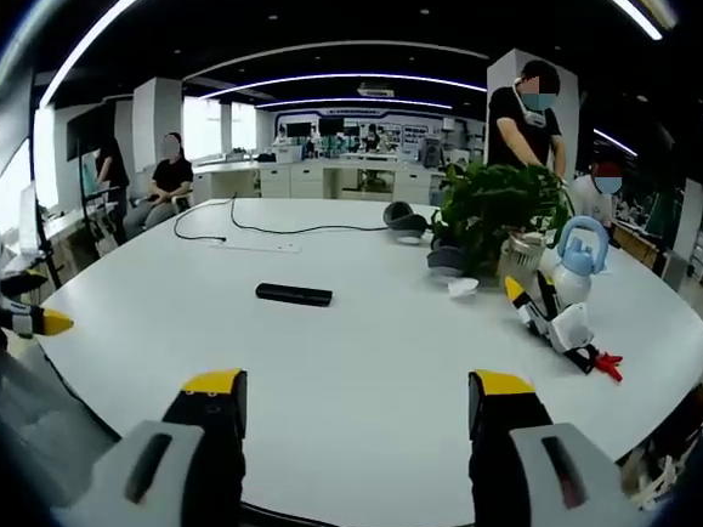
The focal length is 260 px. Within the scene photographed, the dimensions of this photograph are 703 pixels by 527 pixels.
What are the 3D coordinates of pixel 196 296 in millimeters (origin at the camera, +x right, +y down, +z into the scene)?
(-323, 70, 459)

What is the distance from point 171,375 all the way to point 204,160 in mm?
5301

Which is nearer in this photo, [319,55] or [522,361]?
[522,361]

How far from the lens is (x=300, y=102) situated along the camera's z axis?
5.18 meters

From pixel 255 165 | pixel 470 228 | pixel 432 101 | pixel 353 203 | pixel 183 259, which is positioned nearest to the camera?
pixel 470 228

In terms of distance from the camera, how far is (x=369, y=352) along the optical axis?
14.06 inches

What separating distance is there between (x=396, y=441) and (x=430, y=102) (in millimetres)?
5863

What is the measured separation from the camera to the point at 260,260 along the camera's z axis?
61.4cm

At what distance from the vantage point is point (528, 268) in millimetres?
439

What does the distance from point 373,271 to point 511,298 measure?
0.998ft

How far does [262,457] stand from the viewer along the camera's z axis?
0.668ft

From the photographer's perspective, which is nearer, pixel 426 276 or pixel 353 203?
pixel 426 276

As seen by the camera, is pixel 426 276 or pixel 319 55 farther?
pixel 319 55

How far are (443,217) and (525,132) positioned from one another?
88.4cm

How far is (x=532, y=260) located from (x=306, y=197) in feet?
8.30

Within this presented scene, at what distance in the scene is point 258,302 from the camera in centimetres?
45.7

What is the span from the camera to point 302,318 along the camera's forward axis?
42.2 cm

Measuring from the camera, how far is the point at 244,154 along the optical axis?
435.3cm

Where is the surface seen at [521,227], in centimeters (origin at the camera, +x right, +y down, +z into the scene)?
(37.5, -7.8, 47.2)

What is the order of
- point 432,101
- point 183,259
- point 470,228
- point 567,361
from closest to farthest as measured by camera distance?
point 567,361 < point 470,228 < point 183,259 < point 432,101

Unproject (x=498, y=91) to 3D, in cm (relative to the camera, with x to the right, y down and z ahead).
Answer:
(74.6, -88.0, 92.8)

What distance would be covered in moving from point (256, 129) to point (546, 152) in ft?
19.75

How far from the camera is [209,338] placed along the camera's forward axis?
0.36 metres
